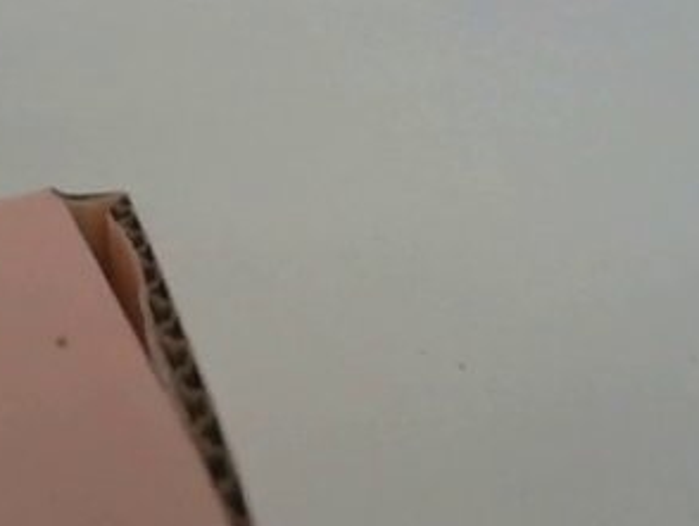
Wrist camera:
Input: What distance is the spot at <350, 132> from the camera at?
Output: 0.253 meters
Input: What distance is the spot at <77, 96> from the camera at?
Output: 0.239 meters
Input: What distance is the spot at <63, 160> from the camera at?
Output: 0.227 meters
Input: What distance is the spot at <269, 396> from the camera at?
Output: 0.206 meters
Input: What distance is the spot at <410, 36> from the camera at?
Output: 0.277 meters
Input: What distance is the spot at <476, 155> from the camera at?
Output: 0.258 meters
